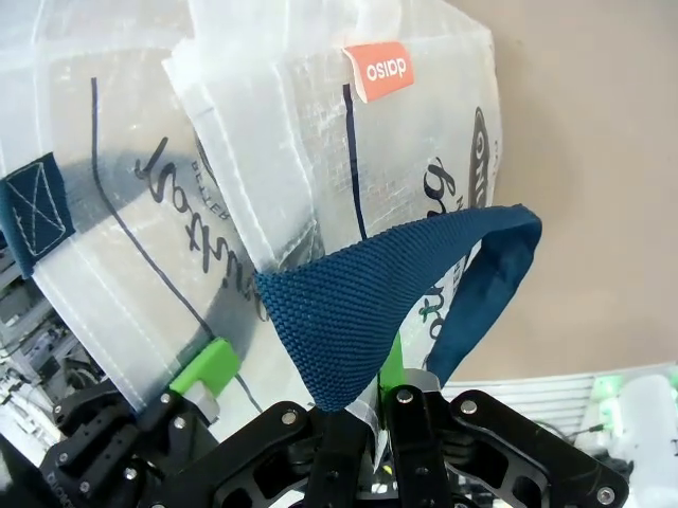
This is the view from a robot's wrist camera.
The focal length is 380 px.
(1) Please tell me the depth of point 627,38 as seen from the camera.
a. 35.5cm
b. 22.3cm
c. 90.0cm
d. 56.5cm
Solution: b. 22.3cm
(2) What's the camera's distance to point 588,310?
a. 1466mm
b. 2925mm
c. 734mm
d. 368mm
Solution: d. 368mm
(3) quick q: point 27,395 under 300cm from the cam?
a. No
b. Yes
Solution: b. Yes
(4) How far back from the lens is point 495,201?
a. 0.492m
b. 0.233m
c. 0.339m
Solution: c. 0.339m
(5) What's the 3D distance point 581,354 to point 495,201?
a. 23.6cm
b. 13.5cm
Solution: a. 23.6cm
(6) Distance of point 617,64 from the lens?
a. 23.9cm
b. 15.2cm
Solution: a. 23.9cm
